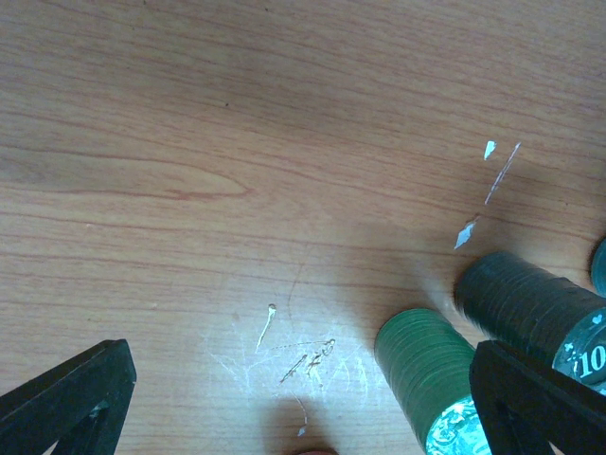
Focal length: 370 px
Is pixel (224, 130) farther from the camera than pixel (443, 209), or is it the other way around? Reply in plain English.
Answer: Pixel (443, 209) is the farther one.
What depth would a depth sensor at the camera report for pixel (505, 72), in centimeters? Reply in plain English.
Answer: Close to 15.2 centimetres.
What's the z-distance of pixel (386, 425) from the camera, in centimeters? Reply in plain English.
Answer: I'd estimate 18.5 centimetres.
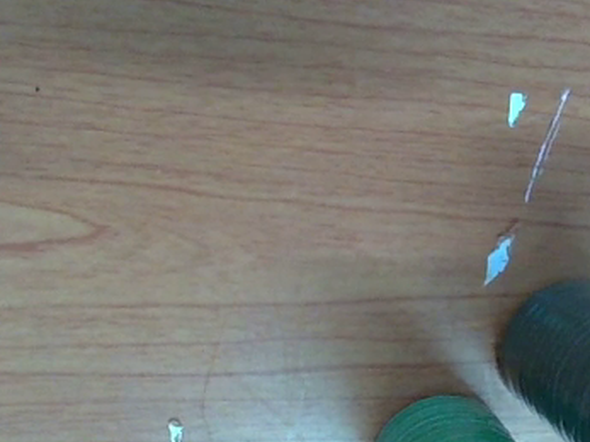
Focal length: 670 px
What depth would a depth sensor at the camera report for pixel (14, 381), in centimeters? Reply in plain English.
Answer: Close to 15.8 centimetres.
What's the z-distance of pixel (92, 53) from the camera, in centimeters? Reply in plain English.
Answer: I'd estimate 15.1 centimetres.
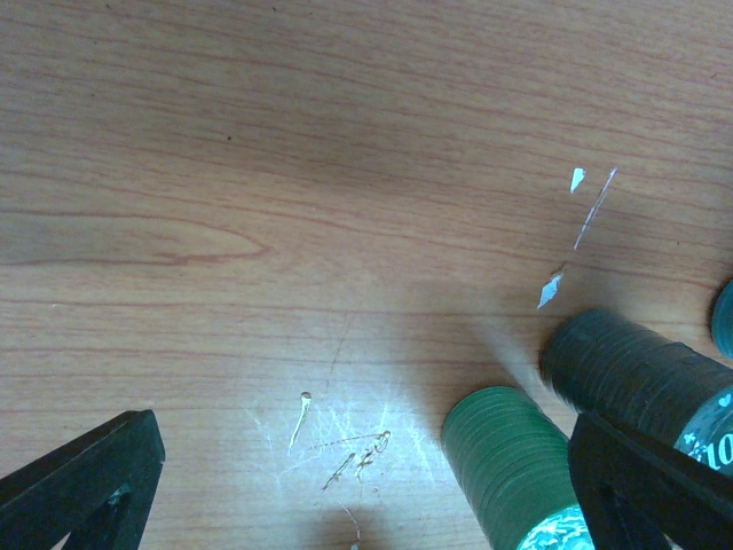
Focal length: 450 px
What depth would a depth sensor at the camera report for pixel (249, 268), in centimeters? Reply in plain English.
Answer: Close to 13.5 centimetres.
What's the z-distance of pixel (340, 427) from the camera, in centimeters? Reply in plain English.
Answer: I'd estimate 15.4 centimetres.
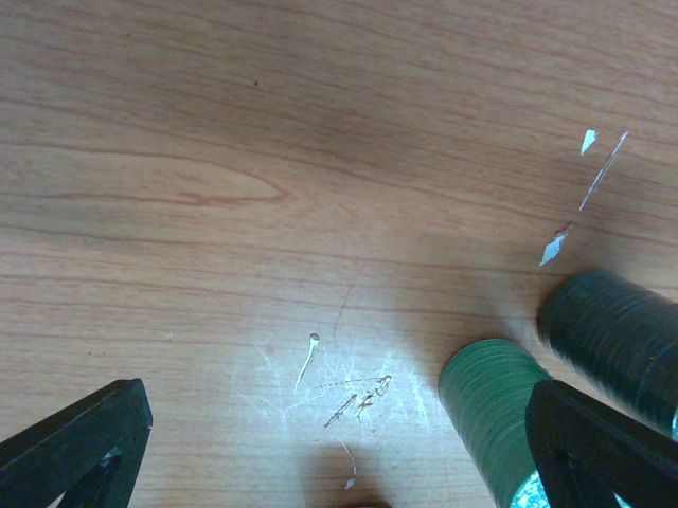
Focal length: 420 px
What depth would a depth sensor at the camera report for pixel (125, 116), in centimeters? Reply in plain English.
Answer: Close to 11.6 centimetres.
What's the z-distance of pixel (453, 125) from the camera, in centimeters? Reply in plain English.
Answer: I'd estimate 13.1 centimetres.
